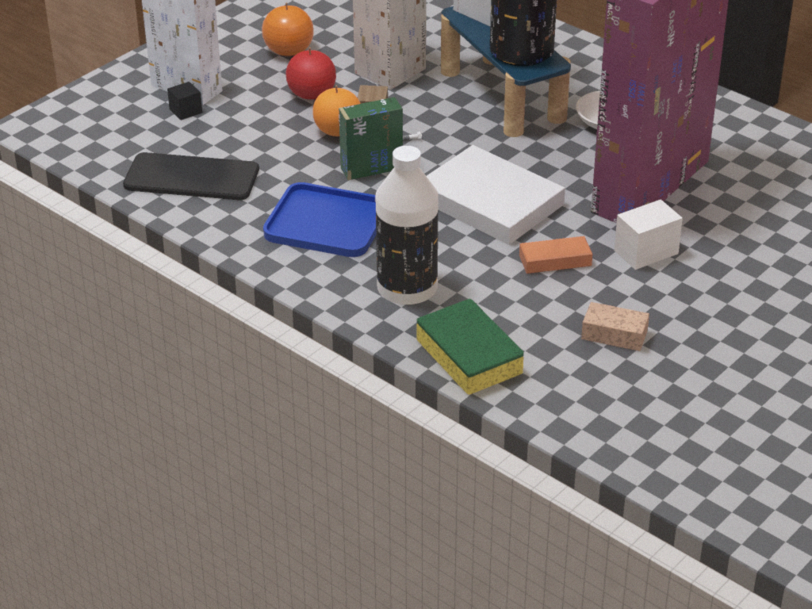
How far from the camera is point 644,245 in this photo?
2.030 m

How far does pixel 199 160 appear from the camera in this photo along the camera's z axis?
7.251 feet

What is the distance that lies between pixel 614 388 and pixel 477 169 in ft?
1.311

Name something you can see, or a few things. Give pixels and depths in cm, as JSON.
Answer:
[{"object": "phone", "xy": [191, 176], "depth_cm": 218.3}, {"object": "tray", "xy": [323, 220], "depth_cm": 212.0}]

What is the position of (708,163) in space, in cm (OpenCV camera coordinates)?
(37.9, -17.6, 221.5)

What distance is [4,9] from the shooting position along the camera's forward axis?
14.302 ft

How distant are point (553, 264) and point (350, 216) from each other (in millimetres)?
259

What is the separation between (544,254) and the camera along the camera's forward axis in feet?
6.681

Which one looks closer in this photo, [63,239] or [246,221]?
[63,239]

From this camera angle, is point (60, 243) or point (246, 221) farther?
point (246, 221)

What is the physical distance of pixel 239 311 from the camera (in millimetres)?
1406

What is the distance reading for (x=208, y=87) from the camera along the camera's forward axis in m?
2.322

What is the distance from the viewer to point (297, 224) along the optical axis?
211.4cm

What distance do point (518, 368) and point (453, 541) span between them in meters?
0.564

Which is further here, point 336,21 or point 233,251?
point 336,21

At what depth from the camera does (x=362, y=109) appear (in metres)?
2.150

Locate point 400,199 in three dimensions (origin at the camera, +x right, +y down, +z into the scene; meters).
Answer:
(-0.006, -0.114, 1.917)

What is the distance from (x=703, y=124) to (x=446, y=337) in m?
0.482
